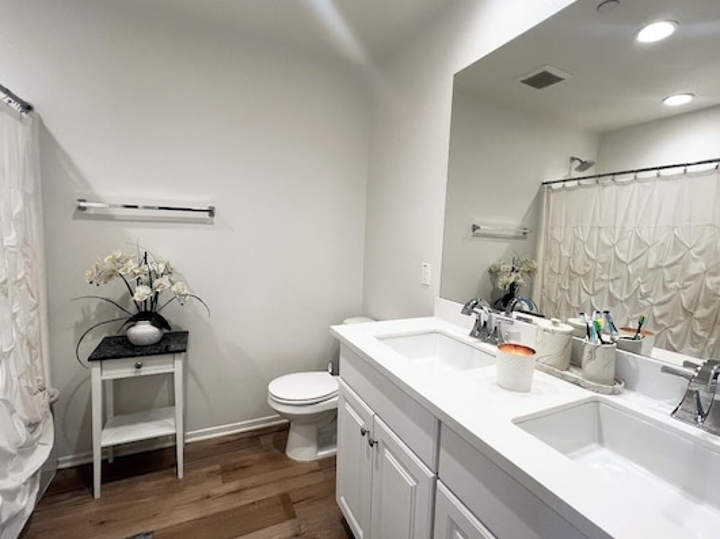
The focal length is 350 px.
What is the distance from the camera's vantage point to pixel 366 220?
2.48 meters

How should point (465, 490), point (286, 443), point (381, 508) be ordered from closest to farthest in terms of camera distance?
1. point (465, 490)
2. point (381, 508)
3. point (286, 443)

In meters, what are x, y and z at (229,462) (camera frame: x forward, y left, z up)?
(2.01, 0.74, -1.10)

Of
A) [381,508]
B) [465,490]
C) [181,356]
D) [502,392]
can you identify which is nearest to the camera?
[465,490]

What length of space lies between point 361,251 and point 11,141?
6.03 ft

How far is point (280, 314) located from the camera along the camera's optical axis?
2340 millimetres

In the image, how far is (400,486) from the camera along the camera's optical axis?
108 cm

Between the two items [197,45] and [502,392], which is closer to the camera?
[502,392]

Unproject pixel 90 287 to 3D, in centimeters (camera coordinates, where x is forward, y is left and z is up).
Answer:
(191, 145, -10)

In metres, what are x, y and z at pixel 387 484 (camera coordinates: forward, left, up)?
(1.16, -0.09, -0.71)

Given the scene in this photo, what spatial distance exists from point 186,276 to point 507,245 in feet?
5.80

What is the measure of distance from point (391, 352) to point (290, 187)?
142cm

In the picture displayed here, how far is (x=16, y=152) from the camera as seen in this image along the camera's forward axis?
1522 millimetres

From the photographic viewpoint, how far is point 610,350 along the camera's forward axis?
99 cm

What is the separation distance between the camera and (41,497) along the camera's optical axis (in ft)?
5.65

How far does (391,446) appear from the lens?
3.74ft

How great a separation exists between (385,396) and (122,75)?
2096 millimetres

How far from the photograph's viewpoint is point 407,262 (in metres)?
2.01

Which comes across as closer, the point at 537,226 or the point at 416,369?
the point at 416,369

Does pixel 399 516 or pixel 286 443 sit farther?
pixel 286 443

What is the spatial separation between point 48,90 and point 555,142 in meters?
2.34

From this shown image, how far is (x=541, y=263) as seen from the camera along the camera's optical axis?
1.35 m

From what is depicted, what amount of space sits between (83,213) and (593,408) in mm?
2385
